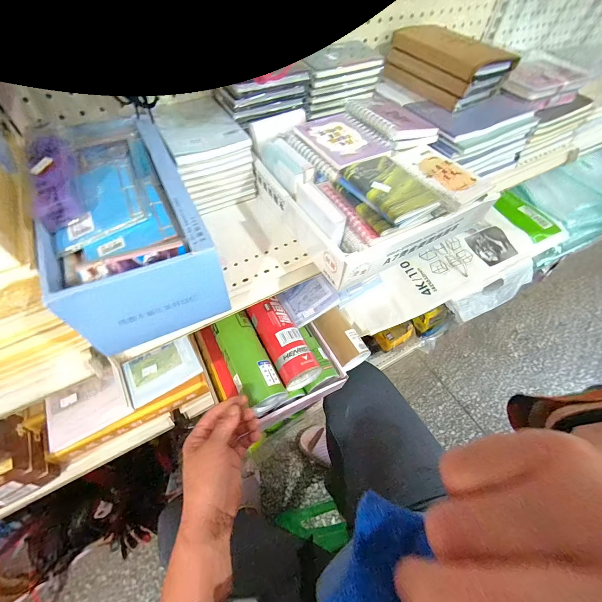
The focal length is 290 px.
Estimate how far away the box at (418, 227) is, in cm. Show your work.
Opposite edges: (328, 278), (494, 197)
True span ≈ 25.7 cm
Apparent span = √((494 - 328)² + (278 - 197)²) = 185 px
Depth = focal length × true span / apparent span = 290 × 25.7 / 185 = 40.3 cm
